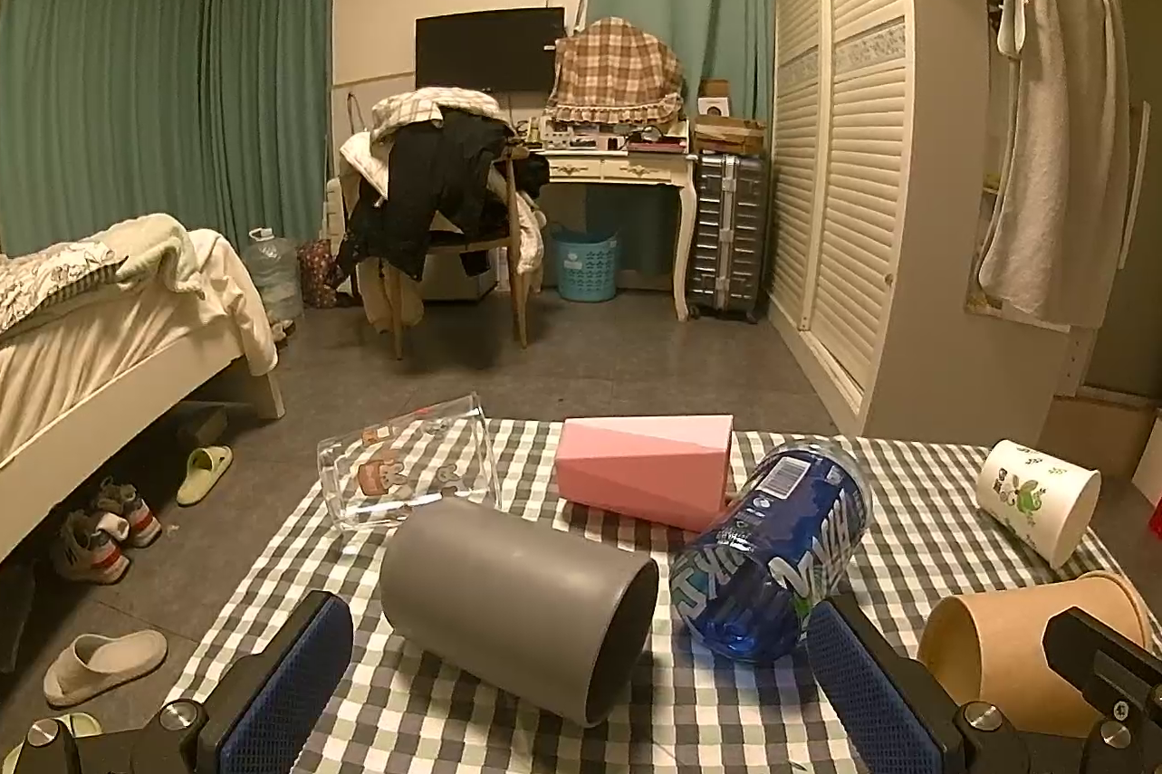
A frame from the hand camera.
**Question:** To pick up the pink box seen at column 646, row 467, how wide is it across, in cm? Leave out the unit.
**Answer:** 5.7

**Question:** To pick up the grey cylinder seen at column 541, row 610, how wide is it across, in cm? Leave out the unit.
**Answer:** 6.5

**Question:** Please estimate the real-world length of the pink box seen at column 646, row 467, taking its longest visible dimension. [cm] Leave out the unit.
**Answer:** 9.6

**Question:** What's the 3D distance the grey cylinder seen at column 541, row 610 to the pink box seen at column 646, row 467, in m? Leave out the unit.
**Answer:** 0.132

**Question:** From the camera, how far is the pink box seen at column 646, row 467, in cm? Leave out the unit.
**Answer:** 30.0

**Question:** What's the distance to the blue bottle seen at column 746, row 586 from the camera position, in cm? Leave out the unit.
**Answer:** 21.3

